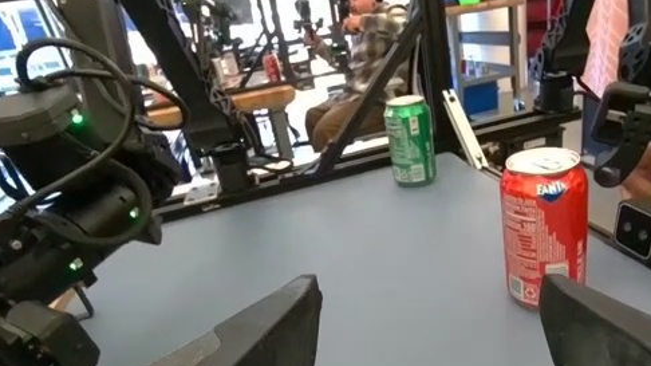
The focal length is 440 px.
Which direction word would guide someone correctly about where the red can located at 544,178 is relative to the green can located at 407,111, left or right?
right
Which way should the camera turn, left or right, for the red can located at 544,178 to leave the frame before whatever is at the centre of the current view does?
left
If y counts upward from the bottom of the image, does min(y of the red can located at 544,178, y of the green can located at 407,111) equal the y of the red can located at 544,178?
yes
